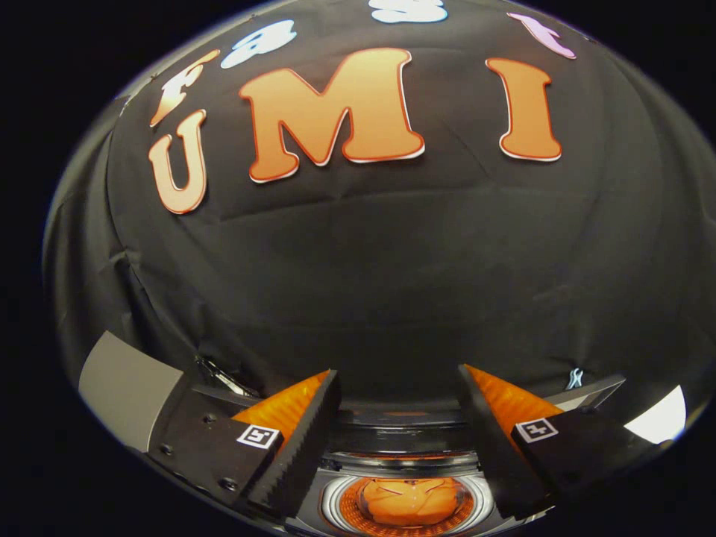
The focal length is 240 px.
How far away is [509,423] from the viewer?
0.06 m

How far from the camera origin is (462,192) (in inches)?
15.89

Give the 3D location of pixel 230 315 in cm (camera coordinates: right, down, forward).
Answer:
(-41.4, 16.7, 67.7)

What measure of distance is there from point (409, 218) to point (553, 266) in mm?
363

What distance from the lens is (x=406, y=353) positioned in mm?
592

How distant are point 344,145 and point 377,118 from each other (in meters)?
0.09

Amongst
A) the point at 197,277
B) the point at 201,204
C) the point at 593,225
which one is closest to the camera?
the point at 593,225

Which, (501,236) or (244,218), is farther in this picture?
(244,218)

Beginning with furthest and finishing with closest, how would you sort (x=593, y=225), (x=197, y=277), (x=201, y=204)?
(x=197, y=277), (x=201, y=204), (x=593, y=225)

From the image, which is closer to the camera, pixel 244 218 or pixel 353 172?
pixel 353 172

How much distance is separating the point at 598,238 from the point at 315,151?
0.70 m

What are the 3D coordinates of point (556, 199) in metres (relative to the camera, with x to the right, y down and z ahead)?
(0.411, -0.175, 0.356)

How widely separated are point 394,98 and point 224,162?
0.41 metres

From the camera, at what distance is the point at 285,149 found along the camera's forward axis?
0.42 m

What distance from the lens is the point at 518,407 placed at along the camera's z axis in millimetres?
74

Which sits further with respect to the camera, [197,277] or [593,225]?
[197,277]

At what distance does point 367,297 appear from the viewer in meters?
0.54

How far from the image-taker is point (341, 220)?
0.48 meters

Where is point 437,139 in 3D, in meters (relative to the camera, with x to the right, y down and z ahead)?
(0.135, -0.276, 0.363)

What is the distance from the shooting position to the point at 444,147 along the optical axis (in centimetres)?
36.8

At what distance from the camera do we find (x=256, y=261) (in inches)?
22.23

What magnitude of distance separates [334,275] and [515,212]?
0.42 m

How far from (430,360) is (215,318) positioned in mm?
709
